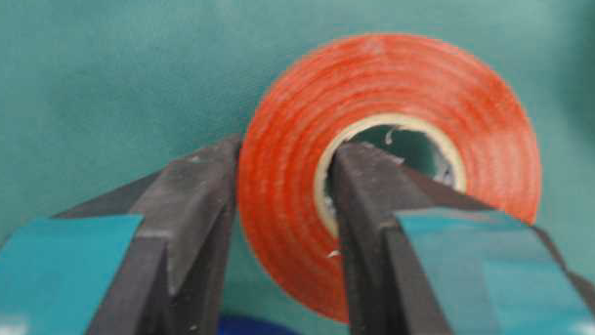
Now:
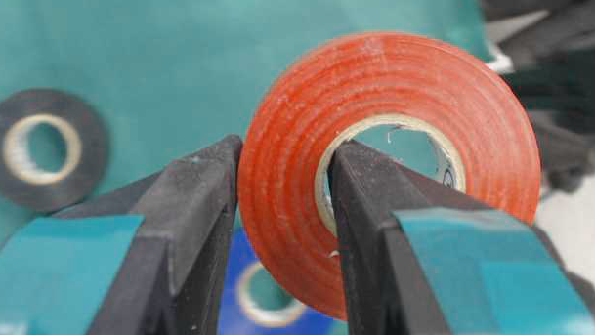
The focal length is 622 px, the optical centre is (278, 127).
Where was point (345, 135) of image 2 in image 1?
moved
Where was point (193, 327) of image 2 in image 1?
on the gripper
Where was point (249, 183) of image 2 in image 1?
moved
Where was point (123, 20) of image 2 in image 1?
out of view
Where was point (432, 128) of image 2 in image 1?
moved
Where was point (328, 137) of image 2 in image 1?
moved
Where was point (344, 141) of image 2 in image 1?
moved
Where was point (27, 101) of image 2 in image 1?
out of view
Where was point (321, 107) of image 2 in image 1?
moved
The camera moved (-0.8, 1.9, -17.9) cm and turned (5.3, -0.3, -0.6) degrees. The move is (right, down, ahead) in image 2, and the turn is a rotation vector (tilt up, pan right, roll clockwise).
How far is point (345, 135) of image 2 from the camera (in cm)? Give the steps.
In image 1: it moved, so can't triangulate
Depth ≈ 14.2 cm
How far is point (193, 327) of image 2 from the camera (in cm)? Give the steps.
In image 1: it moves with the camera, so can't triangulate
Depth ≈ 11.5 cm
